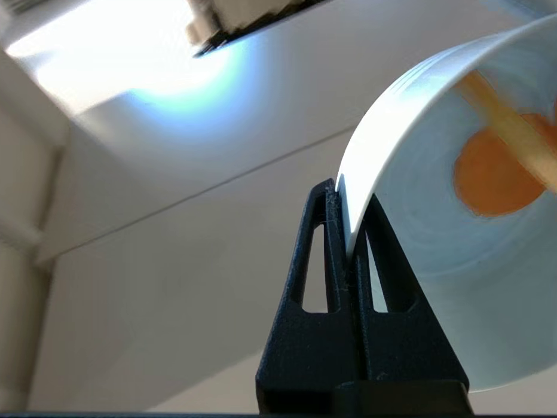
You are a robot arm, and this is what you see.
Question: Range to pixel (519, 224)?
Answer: Somewhere near 7.1 inches.

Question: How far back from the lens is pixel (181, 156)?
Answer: About 21.4 inches.

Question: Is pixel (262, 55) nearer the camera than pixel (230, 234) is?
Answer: no

